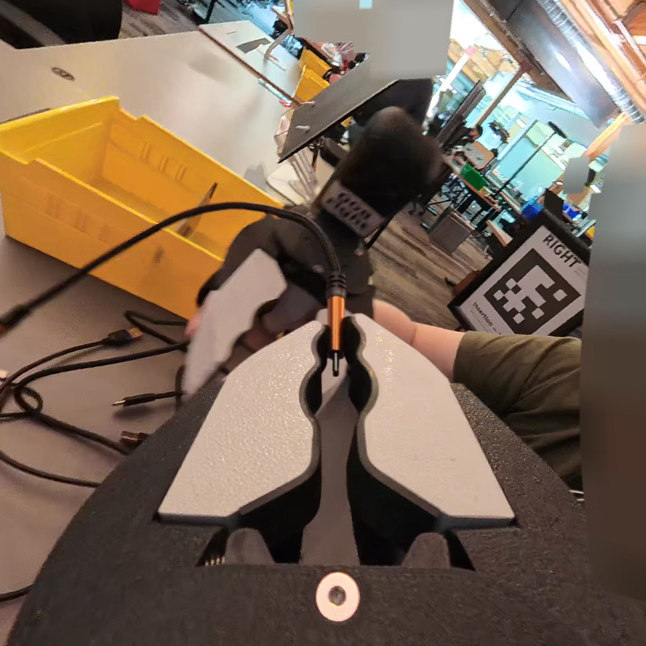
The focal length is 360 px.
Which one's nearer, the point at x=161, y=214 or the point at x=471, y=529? The point at x=471, y=529
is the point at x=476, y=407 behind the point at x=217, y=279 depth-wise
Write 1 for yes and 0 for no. 0
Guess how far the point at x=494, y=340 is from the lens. 459 mm
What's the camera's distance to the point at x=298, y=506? 68 mm
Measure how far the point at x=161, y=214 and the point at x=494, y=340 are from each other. 495 mm
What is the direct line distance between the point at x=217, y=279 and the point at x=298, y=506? 145 mm
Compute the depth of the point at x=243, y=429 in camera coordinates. 80 mm
